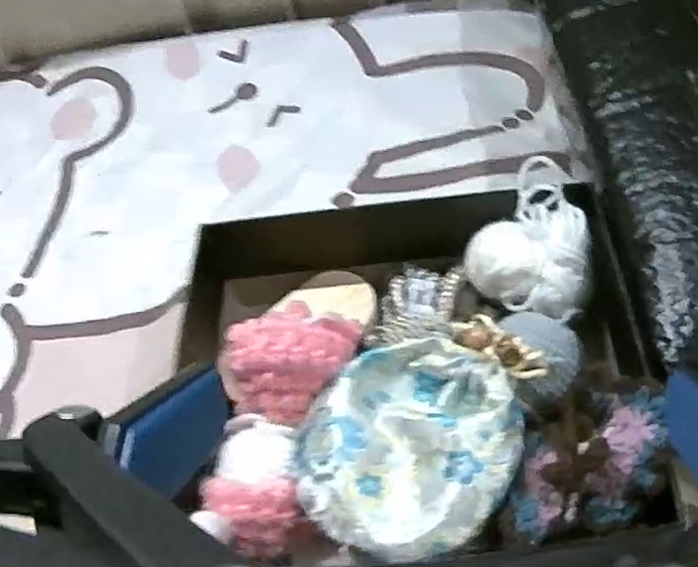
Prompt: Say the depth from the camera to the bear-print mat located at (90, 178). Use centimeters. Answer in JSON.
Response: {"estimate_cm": 50.1}

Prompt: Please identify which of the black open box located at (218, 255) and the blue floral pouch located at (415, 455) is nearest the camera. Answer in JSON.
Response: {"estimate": "blue floral pouch"}

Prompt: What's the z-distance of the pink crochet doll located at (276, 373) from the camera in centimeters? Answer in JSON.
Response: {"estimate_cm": 30.1}

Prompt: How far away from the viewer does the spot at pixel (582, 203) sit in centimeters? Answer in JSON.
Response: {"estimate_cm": 33.8}

